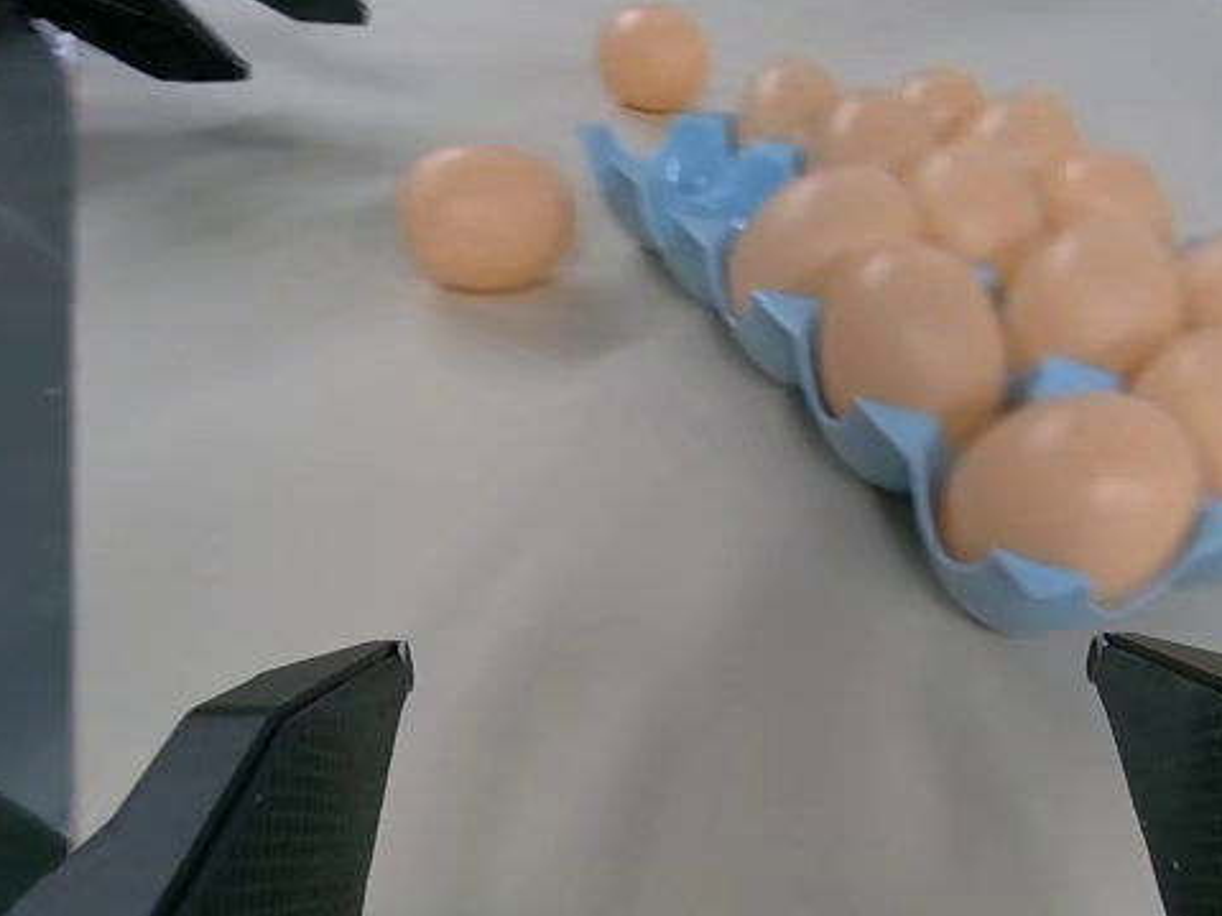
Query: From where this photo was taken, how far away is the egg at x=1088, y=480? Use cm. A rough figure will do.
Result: around 17 centimetres
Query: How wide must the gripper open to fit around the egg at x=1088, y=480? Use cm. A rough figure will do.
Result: around 4 centimetres
